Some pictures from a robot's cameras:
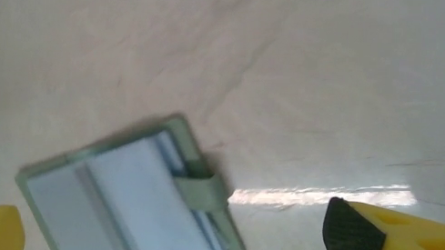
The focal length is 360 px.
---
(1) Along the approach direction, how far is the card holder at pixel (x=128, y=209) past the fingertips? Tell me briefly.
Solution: 11.4 cm.
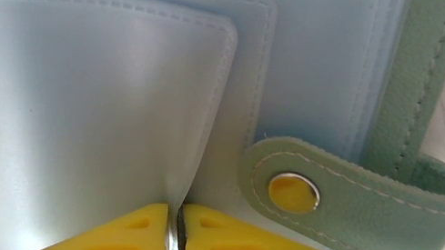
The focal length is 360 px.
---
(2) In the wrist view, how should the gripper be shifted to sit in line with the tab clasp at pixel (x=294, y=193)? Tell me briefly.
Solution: About 2.3 cm right and 2.4 cm up.
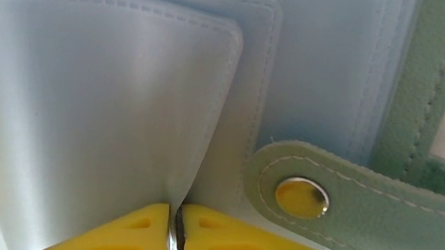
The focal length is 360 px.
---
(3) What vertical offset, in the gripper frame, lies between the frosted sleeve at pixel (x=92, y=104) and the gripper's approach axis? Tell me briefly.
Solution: That's 3.5 cm up, gripper frame.
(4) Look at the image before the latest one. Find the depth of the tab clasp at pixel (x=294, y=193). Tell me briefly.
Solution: Depth: 6.9 cm.
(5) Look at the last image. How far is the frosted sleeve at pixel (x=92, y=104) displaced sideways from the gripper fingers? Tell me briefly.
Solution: Maybe 1.8 cm left.
